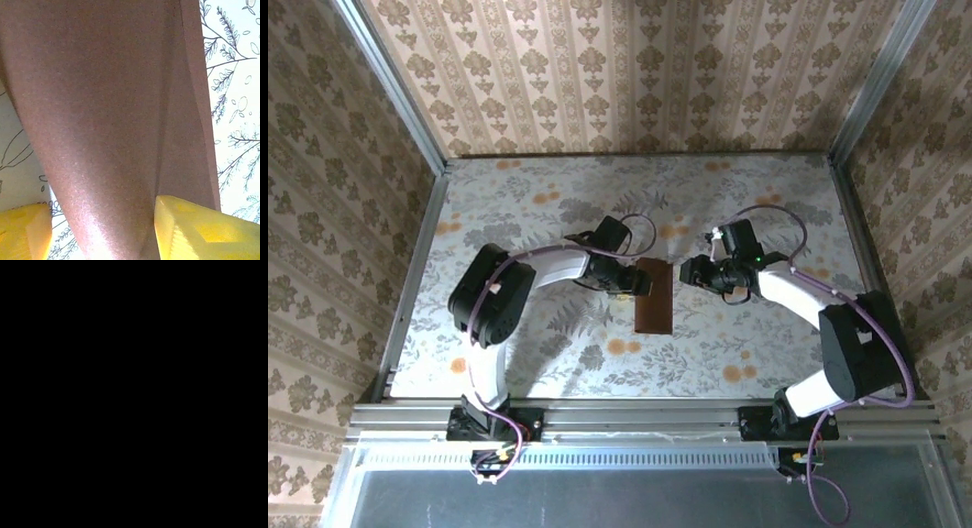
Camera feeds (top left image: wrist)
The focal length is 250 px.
Tell me if the tool tip is pointed at the bulging paper near 100,79 with no more than 2.3cm of miss. (Y/N) -> N
Tell me the along-axis distance from the gripper's tips to the bulging paper near 100,79. Answer in cm. -> 1.5
